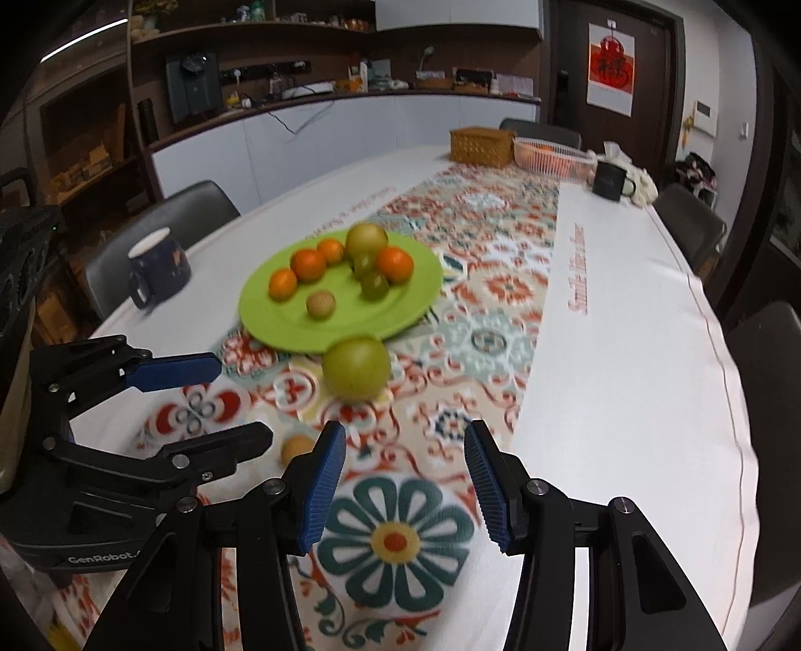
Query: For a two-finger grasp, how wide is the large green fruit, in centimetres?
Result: Something like 4.8 cm.
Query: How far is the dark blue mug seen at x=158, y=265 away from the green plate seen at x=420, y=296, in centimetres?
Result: Close to 35.8 cm.
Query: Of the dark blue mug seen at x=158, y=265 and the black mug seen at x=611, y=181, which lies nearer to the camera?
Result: The dark blue mug, it seems.
